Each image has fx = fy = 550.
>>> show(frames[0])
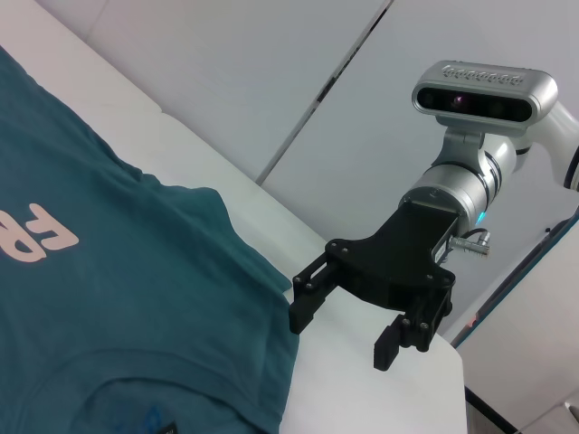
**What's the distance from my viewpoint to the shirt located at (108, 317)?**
~36.2 cm

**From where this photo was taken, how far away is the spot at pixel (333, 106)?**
~81.7 cm

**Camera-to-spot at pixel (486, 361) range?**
~139.2 cm

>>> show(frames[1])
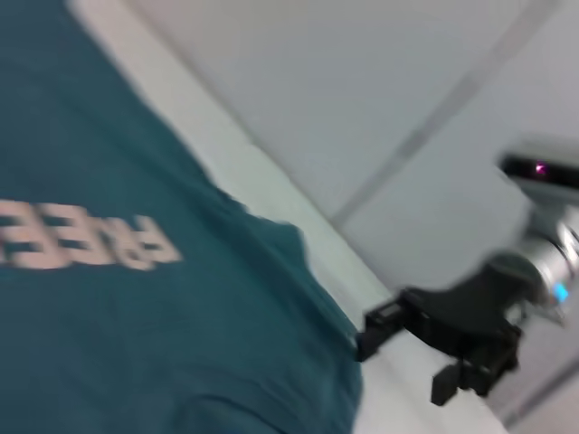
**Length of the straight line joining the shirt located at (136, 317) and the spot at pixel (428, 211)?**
~57.8 cm

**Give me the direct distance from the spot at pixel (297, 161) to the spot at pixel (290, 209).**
~14.3 cm

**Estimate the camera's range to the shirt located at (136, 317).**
~34.9 cm

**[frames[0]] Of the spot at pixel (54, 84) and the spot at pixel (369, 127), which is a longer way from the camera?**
The spot at pixel (369, 127)

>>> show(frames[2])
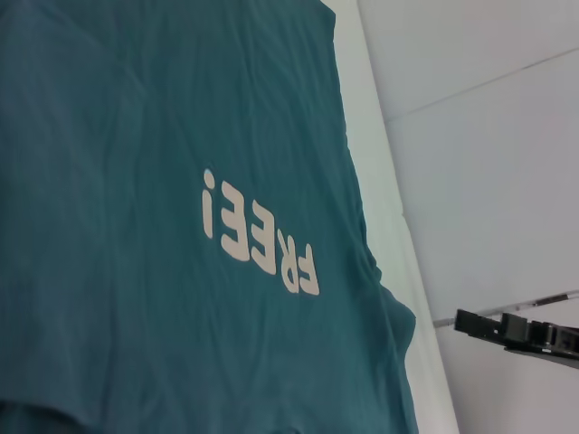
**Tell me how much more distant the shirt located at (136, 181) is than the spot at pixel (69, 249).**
~7.0 cm

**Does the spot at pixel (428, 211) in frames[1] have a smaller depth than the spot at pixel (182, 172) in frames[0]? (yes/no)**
No

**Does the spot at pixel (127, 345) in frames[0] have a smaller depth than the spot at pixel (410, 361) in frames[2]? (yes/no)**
Yes

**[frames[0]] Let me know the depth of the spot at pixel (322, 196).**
~84.7 cm

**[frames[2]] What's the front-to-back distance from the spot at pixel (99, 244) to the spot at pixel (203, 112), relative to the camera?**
~14.0 cm

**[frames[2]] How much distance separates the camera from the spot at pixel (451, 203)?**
~91.7 cm

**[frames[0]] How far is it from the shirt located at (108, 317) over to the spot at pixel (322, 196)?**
~52.5 cm

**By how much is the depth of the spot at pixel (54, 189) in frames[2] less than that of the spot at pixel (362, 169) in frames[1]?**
64.5 cm

